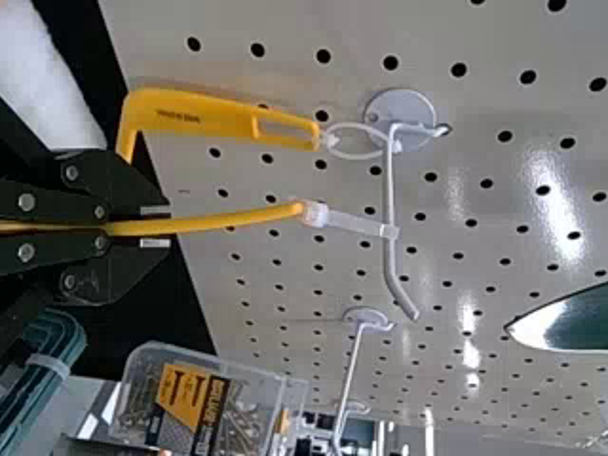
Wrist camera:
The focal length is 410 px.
Question: How far back from the lens is the spot at pixel (240,373)? In inches, please.
Answer: 11.0

Question: Find a white hook. Give the pixel, then the depth in inches.
Answer: (390,200), 6.3 inches

Question: Find the broader yellow handle and give the pixel.
Answer: (208,116)

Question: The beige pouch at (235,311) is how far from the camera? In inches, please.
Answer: Not in frame.

